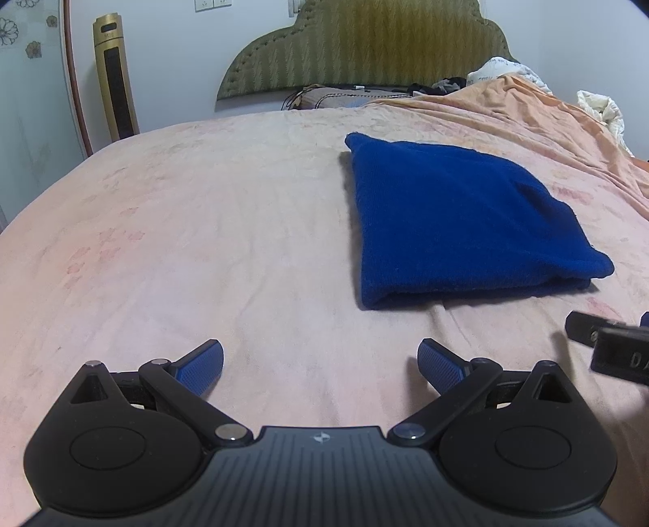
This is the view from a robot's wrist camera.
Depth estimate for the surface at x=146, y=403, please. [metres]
about 0.083m
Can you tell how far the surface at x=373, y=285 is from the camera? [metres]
about 0.175m
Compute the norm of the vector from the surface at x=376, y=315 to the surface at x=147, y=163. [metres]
about 0.445m
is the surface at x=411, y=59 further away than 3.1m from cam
no
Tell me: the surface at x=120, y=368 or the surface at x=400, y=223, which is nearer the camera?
the surface at x=120, y=368
